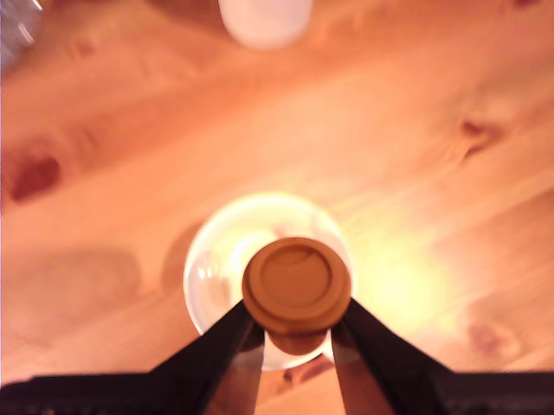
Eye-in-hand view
1. Looking at this photo, what's the depth of the brown coffee capsule located at (297, 285)? Tell me briefly.
About 9.4 cm.
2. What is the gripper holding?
It is holding a small, round-topped brown object that looks like a coffee capsule.
3. Estimate how far the brown coffee capsule located at (297, 285) lies from the spot at pixel (519, 15) in the physical scene. Tell me briefly.
Estimated: 32.1 cm.
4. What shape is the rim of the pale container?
Round, like a circle.
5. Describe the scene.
A dark gripper holds a small brown object that looks like a coffee capsule above a pale, round, cup-like container. They are over a wooden surface with dark knots and a bright patch of light. Part of a white object shows at the top edge, and something greyish and shiny is in the top left corner.
6. Does the spot at pixel (519, 15) appear deeper in the image than the spot at pixel (84, 251)? Yes or no?
Yes
